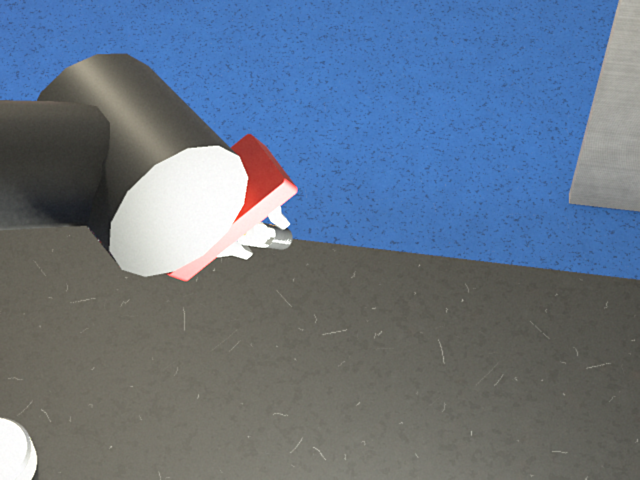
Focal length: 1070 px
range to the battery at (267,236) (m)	0.8
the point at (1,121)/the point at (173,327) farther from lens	point at (173,327)
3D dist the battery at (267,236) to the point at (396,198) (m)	1.6
